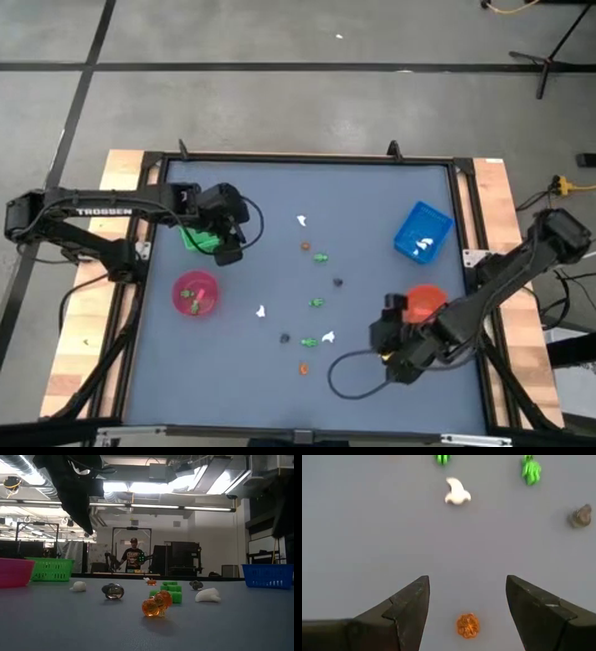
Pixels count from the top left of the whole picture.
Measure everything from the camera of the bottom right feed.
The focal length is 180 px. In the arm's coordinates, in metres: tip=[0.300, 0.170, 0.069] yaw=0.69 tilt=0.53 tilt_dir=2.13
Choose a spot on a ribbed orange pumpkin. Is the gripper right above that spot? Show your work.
Ribbed orange pumpkin: at (468, 624)
Spot straight below the gripper: (454, 587)
Gap right in the picture: about 0.013 m
Gap up in the picture: about -0.035 m
Picture right, in the arm's axes = (cos(yaw), sin(yaw)) = (cos(0.69), sin(0.69)) = (0.771, 0.637)
Picture up, in the arm's axes = (-sin(yaw), cos(yaw)) = (-0.637, 0.771)
Move = gap right * picture right + gap up * picture up = 0.013 * (0.771, 0.637) + (-0.035) * (-0.637, 0.771) = (0.032, -0.019) m
New position = tip + move = (0.300, 0.170) + (0.032, -0.019) = (0.332, 0.151) m
Distance to move = sqrt(0.032^2 + (-0.019)^2) = 0.037 m
Lined up (within 0.02 m)? 0.037 >= 0.02, so no
